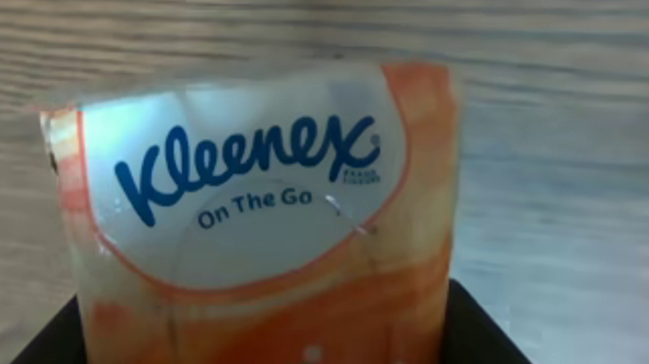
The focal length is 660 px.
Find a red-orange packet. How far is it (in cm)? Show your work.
Location: (257, 189)
Endpoints: (73, 256), (449, 256)
Size in the image = 449 - 73 = 376 px
Actual size ~ 4.4 cm
Depth = focal length * actual size / size in the image = 660 * 4.4 / 376 = 7.7 cm
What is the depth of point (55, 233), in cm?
24.0
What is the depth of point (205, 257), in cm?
7.3
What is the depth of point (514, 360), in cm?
7.1
